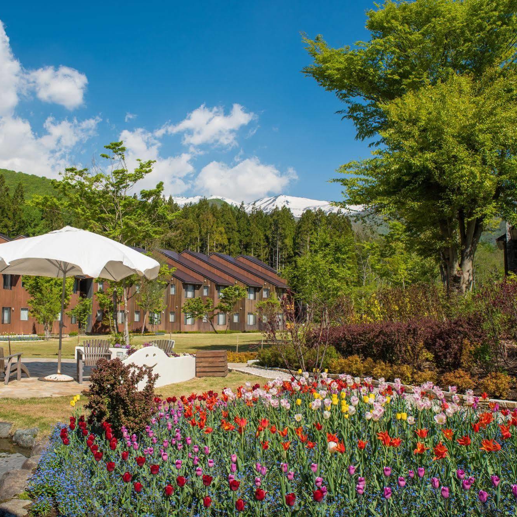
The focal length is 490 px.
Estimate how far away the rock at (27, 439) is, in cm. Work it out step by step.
Edge pixels: (12, 437), (35, 437)
True span ≈ 31.4 cm
Apparent span = 35 − 12 = 23 px
Depth = focal length × true span / apparent span = 490 × 31.4 / 23 = 669.0 cm
